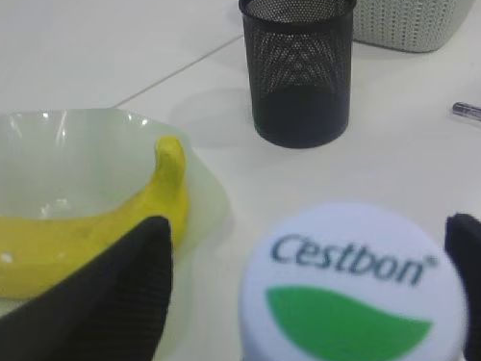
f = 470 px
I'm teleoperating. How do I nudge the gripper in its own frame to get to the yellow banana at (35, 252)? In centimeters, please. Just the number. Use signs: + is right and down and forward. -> [-13.9, 7.8, 10.4]
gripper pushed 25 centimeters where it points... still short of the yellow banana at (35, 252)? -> no
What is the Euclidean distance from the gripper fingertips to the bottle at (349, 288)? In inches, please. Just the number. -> 2.2
